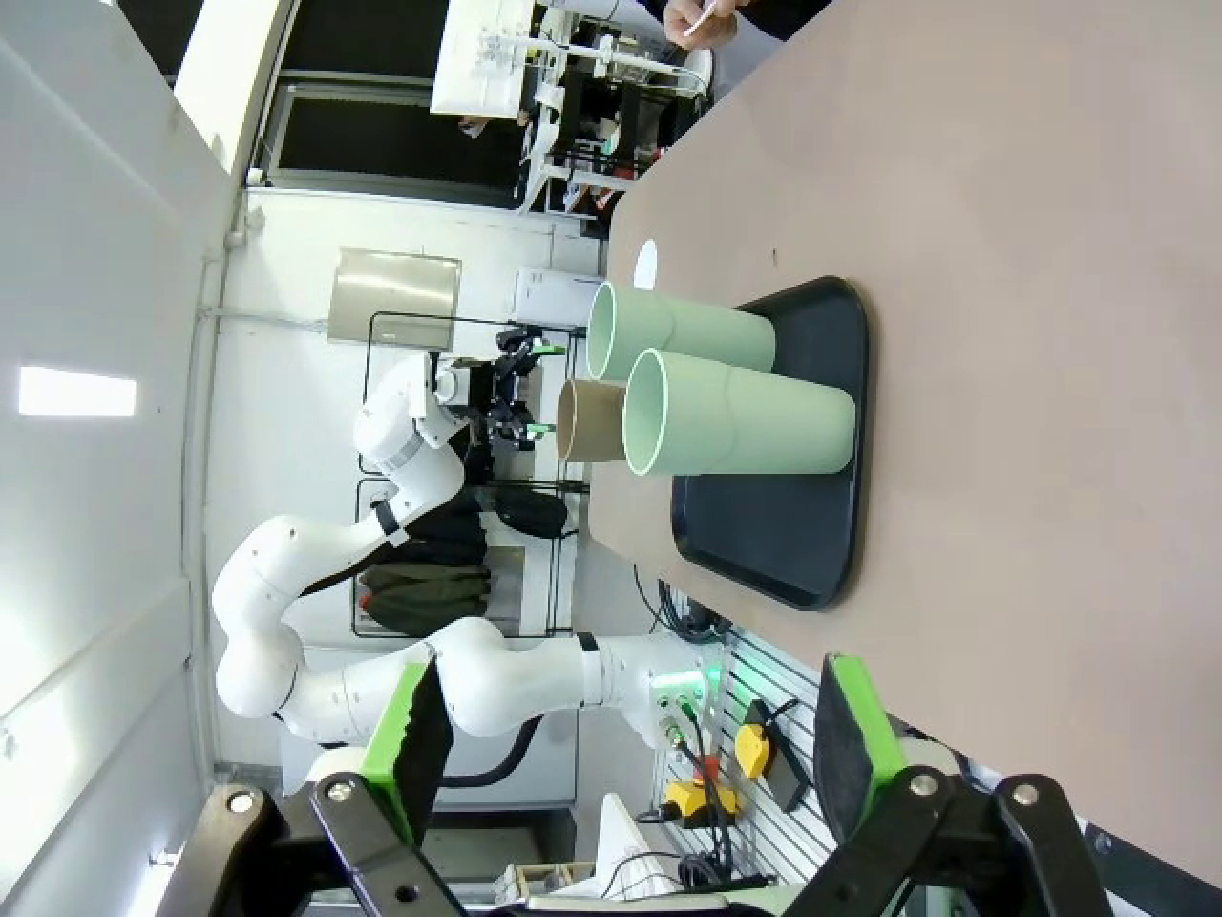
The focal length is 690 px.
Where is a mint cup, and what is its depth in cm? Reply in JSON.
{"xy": [697, 415], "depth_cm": 43.9}
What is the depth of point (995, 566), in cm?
35.6
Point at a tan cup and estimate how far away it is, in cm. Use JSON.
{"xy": [592, 405], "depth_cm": 65.9}
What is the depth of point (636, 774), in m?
3.387
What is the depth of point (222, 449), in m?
3.796
